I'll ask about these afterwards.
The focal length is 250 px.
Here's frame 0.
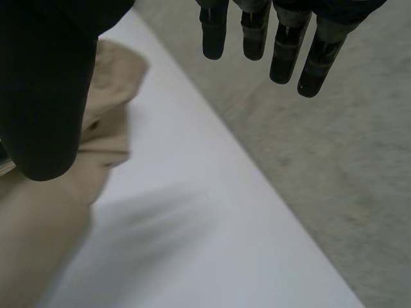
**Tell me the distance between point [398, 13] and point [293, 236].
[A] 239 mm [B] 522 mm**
[B]

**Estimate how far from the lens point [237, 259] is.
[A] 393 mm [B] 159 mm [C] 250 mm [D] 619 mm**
[A]

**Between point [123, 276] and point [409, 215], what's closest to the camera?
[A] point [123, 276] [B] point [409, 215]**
[A]

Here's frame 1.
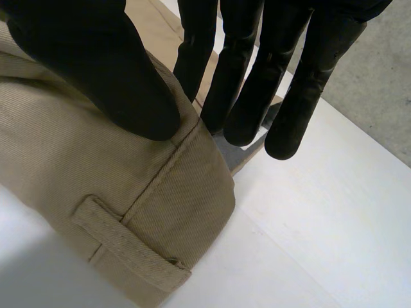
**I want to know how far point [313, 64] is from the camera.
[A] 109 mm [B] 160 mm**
[A]

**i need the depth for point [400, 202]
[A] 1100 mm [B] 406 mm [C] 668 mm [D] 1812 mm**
[B]

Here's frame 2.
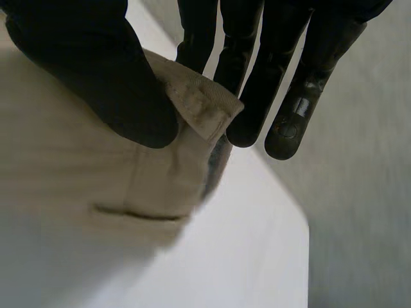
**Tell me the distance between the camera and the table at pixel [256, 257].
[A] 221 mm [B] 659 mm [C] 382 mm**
[C]

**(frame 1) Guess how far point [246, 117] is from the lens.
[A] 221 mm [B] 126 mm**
[B]

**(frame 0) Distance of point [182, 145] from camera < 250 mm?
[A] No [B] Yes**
[A]

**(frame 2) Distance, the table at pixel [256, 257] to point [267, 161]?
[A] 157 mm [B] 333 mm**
[B]

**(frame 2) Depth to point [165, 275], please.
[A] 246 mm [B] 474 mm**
[A]

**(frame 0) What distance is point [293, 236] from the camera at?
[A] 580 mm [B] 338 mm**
[A]

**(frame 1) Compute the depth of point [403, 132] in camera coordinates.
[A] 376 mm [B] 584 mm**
[B]

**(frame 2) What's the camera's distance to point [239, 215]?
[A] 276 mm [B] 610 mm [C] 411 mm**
[C]

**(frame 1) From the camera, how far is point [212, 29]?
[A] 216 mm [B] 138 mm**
[B]

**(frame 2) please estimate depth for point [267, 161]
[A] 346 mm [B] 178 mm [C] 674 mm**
[C]

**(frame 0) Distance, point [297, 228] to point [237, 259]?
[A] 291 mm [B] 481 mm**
[A]

